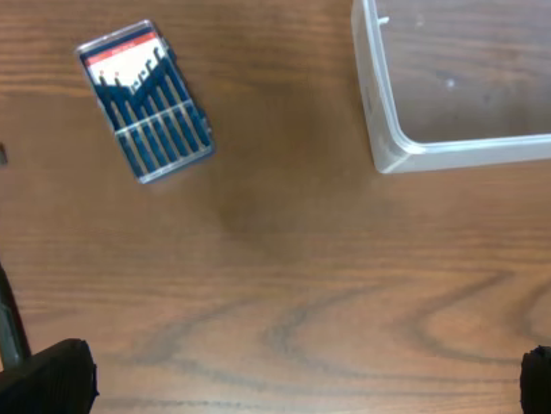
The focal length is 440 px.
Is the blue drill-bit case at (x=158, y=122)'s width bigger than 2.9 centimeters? yes
